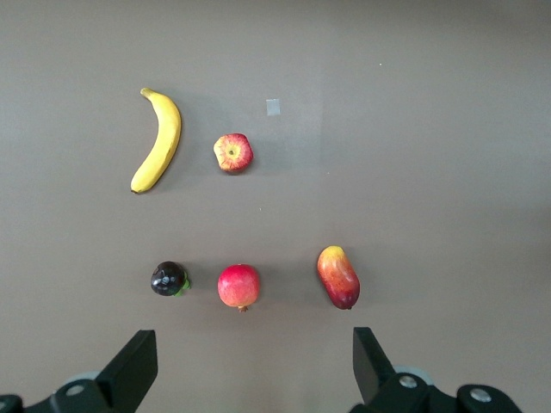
distance from camera to the banana? It may not be in the frame, in which case answer 'None'.

Estimated at 591 mm.

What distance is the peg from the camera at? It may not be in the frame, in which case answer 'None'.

None

How far is it from pixel [482, 235] over to pixel [436, 96]?

Looks like 285 mm.

